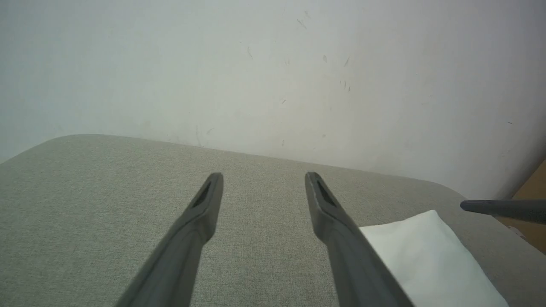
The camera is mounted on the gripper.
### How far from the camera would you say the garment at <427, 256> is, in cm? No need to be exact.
26

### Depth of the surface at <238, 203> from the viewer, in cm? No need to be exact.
32

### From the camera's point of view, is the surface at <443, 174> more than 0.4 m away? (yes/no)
Yes

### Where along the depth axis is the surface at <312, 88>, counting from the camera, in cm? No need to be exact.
60

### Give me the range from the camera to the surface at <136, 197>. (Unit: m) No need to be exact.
0.30

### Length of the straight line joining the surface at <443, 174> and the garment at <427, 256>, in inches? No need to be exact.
28

